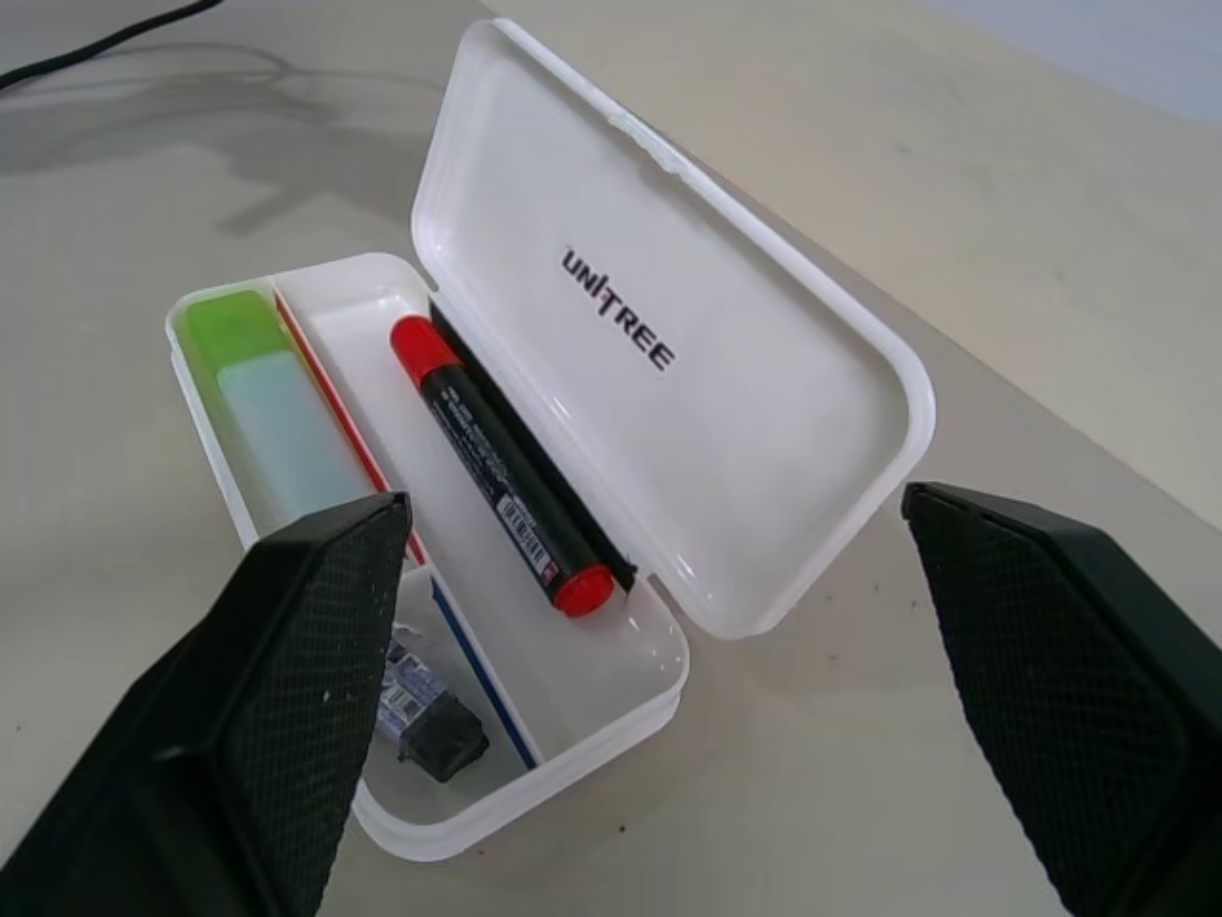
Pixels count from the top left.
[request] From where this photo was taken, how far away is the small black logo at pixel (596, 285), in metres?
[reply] Approximately 0.216 m
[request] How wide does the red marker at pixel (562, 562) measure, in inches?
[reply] Approximately 0.6 in
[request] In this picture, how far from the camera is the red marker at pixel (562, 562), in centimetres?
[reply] Approximately 20.1 cm
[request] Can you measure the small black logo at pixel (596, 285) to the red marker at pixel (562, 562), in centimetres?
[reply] Approximately 7.9 cm
